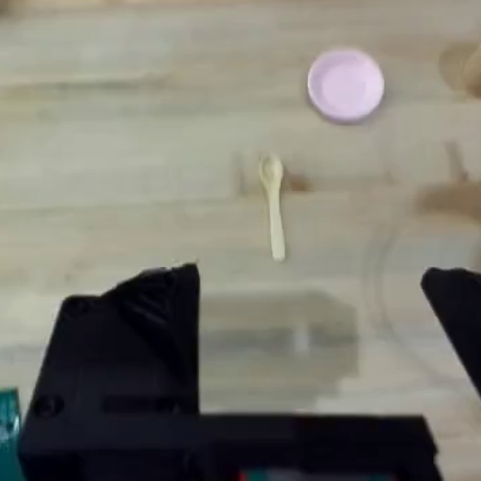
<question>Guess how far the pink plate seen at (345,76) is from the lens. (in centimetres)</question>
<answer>52.2</answer>
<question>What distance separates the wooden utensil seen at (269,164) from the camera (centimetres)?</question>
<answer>51.2</answer>
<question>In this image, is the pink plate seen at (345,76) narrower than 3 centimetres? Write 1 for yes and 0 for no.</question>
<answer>0</answer>
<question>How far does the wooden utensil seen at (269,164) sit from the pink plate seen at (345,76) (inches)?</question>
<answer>4.9</answer>
